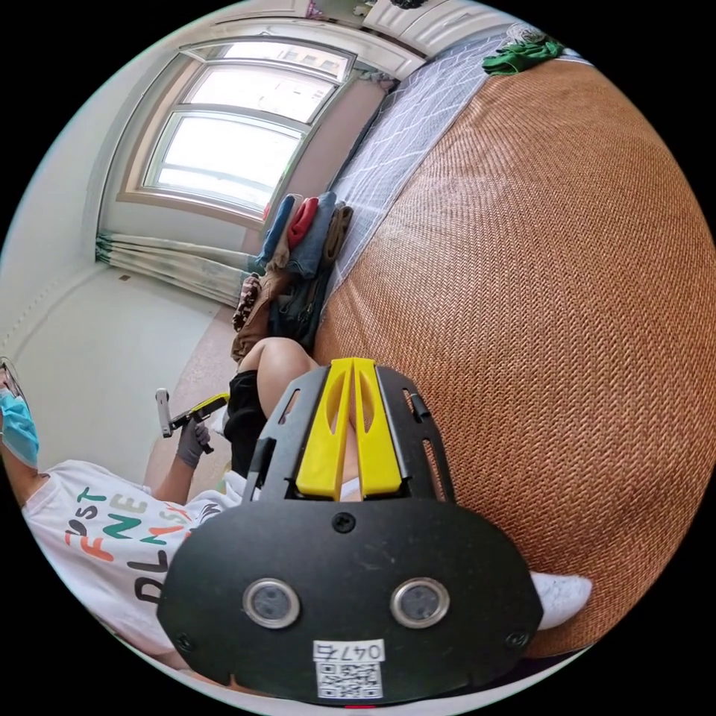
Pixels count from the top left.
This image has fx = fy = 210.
I'd like to know the distance between pixel [319, 523] and pixel [285, 331]. [inches] -> about 44.2 inches
I want the depth gap: how far behind pixel [375, 511] is pixel [285, 331], in inches? -> about 40.4 inches
Say the depth of pixel [319, 523]. [inches] -> about 1.8 inches
